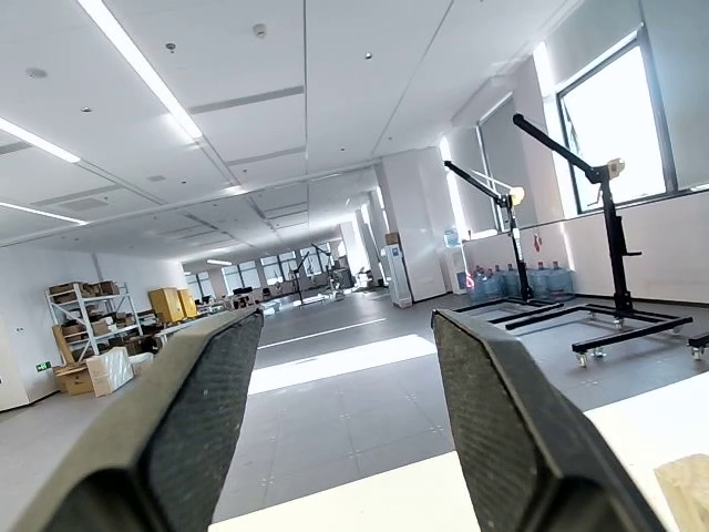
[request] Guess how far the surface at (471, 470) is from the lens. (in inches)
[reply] approx. 3.0 inches
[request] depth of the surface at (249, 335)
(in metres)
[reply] approx. 0.090 metres
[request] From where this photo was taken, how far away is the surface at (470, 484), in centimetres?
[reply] approx. 7.8 centimetres
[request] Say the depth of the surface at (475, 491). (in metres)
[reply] approx. 0.074 metres
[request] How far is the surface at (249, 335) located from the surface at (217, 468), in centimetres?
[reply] approx. 3.1 centimetres
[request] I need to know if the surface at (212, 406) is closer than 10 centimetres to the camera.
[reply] yes
